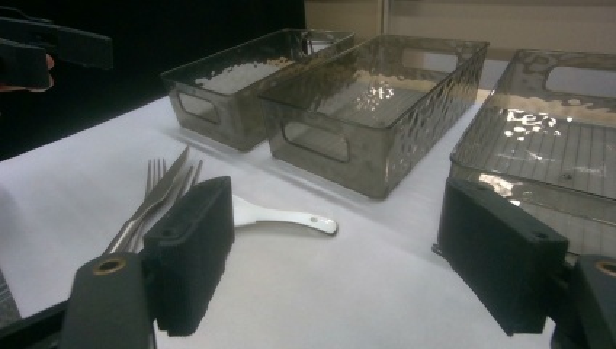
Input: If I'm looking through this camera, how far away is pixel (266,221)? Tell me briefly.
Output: About 28.7 cm from the camera.
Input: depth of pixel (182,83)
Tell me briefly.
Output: The camera is 38.8 cm from pixel (182,83).
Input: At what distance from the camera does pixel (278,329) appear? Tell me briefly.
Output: Approximately 20.6 cm.
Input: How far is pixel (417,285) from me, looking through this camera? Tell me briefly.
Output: Its depth is about 22.1 cm.
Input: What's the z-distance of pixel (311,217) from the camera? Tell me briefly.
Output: Its depth is about 27.1 cm.
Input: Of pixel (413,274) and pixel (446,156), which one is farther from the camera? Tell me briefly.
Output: The farther one is pixel (446,156).
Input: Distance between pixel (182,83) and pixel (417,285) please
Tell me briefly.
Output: They're about 34.3 cm apart.
